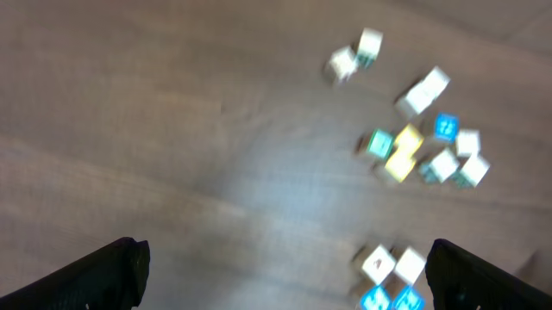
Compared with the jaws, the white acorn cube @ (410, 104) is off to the right.
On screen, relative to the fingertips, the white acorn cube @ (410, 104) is higher.
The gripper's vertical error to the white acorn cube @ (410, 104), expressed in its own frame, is 0.034m down.
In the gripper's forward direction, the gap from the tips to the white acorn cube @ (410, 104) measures 0.309m.
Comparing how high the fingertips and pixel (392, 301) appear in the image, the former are higher.
